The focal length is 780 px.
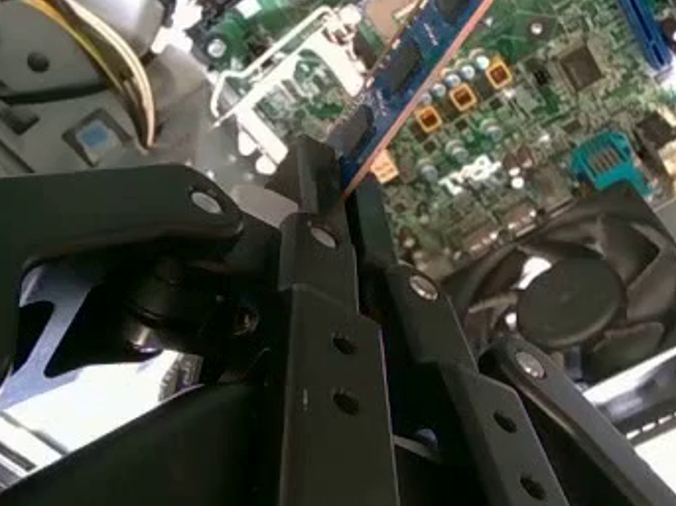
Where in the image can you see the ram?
[438, 36]

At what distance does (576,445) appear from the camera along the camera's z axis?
103 mm

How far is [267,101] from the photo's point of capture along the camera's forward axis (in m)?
0.35

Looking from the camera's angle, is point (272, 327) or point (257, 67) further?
point (257, 67)

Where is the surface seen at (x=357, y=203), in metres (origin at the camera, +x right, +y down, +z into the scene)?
(0.003, -0.009, 0.139)

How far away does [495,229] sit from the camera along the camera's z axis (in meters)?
0.40

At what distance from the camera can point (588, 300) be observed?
11.96 inches

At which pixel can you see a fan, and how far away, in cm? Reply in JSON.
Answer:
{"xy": [594, 284], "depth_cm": 30.7}

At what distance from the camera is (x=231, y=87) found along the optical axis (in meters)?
0.34

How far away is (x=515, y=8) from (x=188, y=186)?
265 mm

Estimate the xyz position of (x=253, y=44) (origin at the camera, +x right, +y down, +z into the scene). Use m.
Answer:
(-0.036, -0.088, 0.322)

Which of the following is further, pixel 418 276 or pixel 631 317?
pixel 631 317

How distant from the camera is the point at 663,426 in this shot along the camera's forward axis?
0.903ft

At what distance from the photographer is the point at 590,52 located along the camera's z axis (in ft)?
1.15

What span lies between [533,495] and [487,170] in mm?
311

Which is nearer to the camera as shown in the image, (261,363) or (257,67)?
(261,363)

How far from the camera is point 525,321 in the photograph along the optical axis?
12.39 inches

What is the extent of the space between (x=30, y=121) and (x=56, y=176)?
11.25 inches
